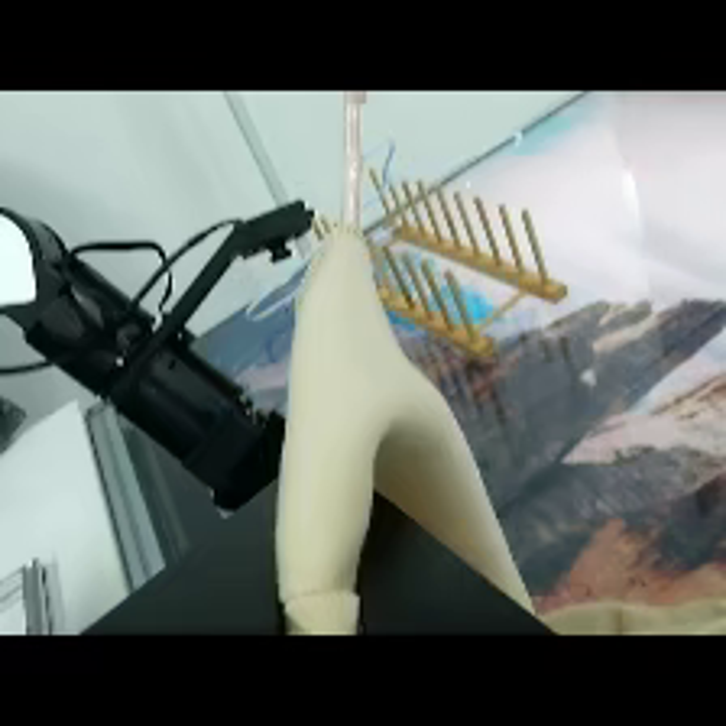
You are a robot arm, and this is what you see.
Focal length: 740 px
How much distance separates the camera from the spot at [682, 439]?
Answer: 24.0 inches or so.
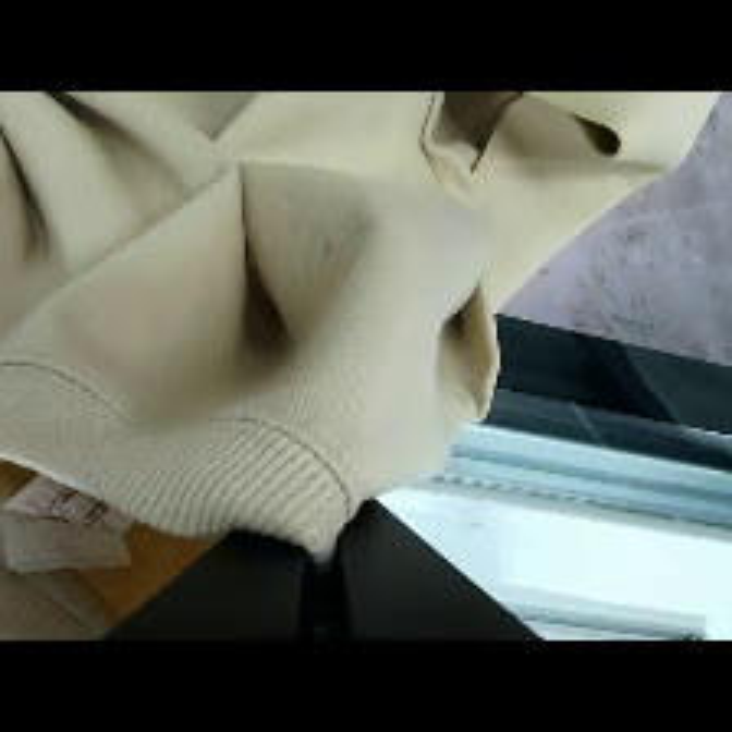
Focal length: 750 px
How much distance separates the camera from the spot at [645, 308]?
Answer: 15.5 inches or so.
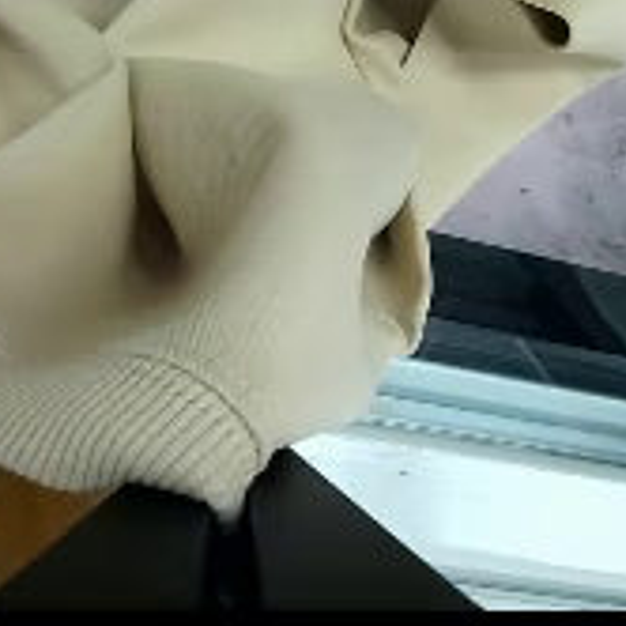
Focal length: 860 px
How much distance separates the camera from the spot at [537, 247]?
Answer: 16.1 inches or so.
